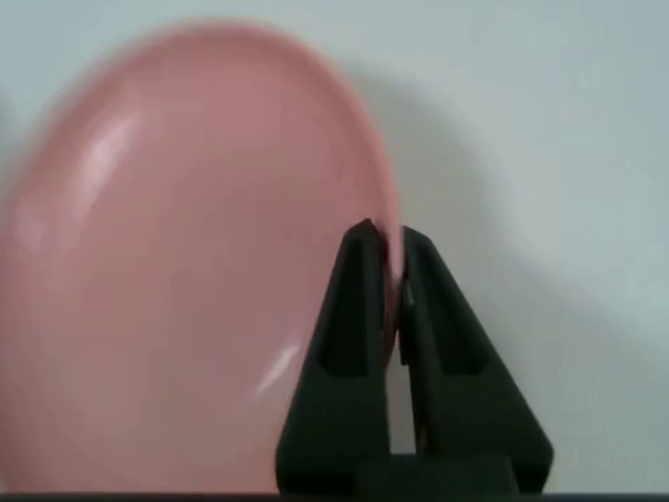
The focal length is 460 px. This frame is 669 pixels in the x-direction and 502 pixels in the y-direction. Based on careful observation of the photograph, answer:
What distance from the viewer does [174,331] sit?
6.69 inches

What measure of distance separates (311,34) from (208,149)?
0.218ft

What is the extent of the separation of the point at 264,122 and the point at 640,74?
12.5 centimetres

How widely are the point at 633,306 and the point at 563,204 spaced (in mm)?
36

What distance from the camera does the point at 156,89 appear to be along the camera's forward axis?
0.553 ft

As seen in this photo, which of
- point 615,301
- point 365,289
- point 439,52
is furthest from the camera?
point 439,52

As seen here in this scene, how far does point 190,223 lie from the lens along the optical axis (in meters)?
0.17

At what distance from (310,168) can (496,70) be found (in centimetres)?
7.6

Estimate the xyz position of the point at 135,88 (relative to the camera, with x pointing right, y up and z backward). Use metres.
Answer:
(-0.073, 0.060, -0.171)

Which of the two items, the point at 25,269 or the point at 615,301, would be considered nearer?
the point at 615,301

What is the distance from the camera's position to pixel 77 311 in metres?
0.18

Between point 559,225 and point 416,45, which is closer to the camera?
point 559,225

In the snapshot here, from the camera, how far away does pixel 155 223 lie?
0.17 meters

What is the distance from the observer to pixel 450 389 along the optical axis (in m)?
0.08

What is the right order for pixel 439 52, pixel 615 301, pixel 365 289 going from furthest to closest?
1. pixel 439 52
2. pixel 615 301
3. pixel 365 289

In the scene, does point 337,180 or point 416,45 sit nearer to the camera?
point 337,180

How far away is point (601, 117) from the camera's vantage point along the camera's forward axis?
0.471ft

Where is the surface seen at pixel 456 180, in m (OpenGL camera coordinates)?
(0.041, 0.024, -0.152)

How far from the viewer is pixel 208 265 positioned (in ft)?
0.54

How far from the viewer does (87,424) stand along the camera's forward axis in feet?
0.56

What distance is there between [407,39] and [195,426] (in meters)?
0.16

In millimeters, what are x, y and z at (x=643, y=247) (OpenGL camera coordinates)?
(92, 1, -130)

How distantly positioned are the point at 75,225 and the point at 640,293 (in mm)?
197
